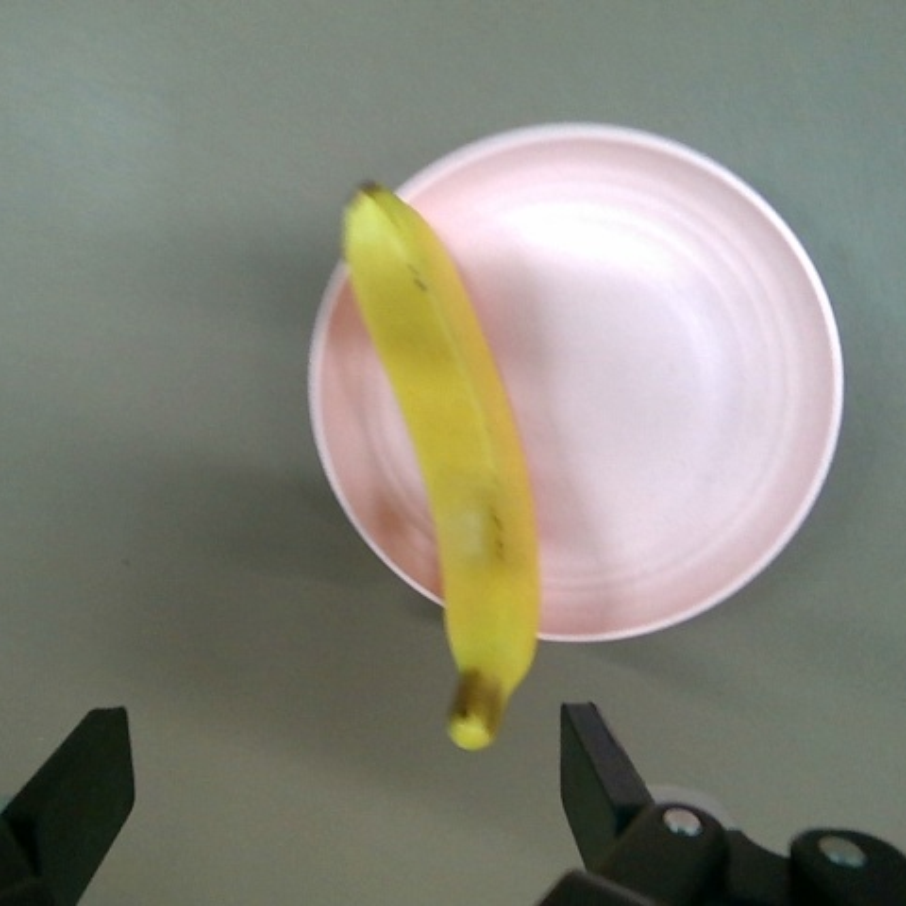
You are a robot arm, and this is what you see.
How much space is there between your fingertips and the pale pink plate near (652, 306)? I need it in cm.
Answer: approx. 19.7 cm
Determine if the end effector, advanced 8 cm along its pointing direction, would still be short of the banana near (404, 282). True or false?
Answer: true
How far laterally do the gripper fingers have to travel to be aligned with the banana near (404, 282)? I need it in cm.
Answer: right 1.5 cm
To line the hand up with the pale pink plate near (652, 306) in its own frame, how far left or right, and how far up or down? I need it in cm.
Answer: right 11.0 cm, up 10.3 cm
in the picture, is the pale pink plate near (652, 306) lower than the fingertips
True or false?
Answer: false
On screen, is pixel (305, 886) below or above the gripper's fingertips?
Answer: below
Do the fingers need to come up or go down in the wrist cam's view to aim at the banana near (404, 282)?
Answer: up
